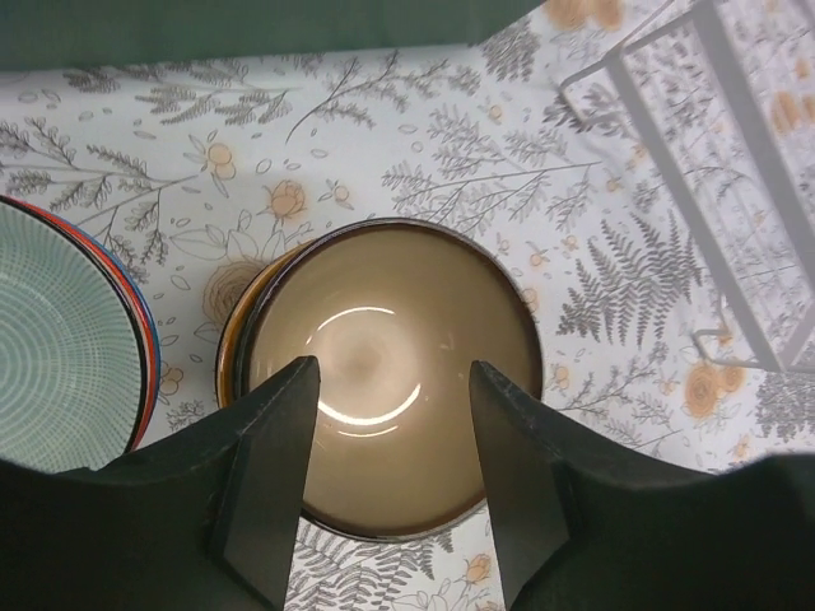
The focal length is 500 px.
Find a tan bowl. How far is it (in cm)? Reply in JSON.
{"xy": [397, 302], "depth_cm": 21.2}
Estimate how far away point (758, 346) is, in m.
0.35
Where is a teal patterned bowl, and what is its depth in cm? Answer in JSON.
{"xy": [71, 353], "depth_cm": 17.7}
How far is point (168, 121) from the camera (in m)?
0.23
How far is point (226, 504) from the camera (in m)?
0.07
